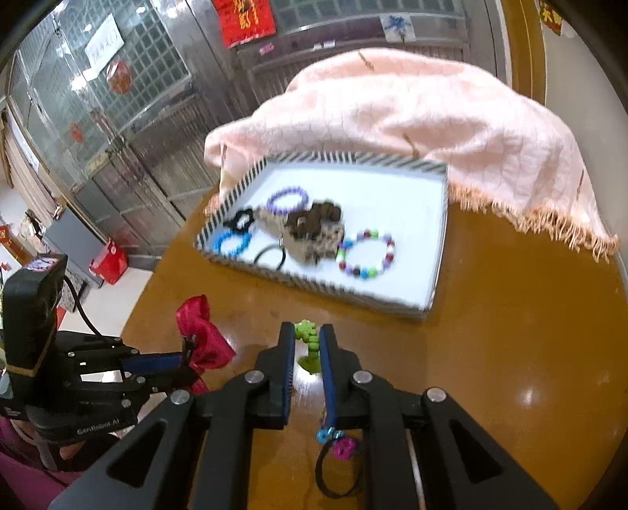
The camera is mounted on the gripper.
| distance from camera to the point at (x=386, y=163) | 327 mm |
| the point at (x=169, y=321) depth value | 317 mm |
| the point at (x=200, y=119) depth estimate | 712 mm |
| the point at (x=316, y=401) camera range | 200 mm |
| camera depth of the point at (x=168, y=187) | 1109 mm |
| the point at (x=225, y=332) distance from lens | 278 mm |
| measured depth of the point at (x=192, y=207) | 1202 mm |
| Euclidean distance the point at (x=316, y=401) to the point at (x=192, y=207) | 1268 mm |
